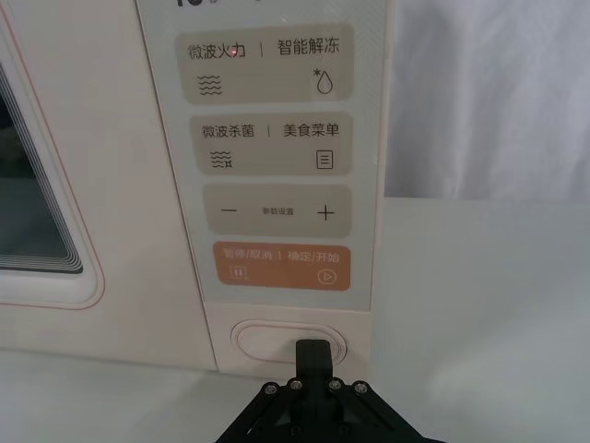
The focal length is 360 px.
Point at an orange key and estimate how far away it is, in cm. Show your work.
Pixel: (281, 266)
Edge pixels: (216, 261), (350, 269)
Size in pixels = sqrt((350 - 216)^2 + (269 - 261)^2) = 134 px
Physical size: about 5.8 cm
Depth = focal length * physical size / size in pixels = 360 * 5.8 / 134 = 15.6 cm
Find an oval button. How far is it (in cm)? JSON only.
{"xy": [263, 341], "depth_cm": 17.9}
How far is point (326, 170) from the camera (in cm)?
13.1
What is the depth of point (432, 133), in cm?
44.2
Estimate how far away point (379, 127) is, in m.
0.122
